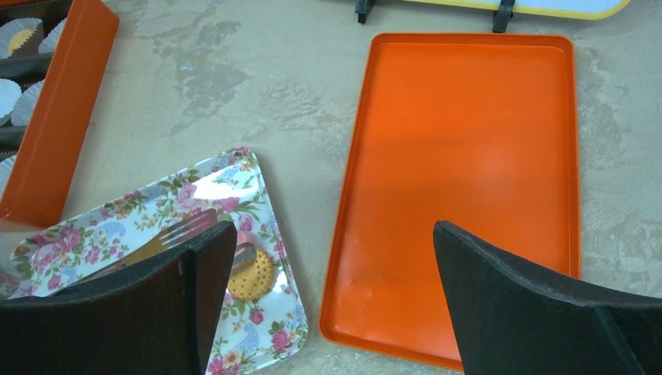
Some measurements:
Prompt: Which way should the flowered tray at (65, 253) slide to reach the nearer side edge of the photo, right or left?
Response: left

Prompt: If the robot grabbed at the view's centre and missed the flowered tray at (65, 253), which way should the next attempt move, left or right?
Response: left

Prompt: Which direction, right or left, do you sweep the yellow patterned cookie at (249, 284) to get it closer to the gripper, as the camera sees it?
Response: right

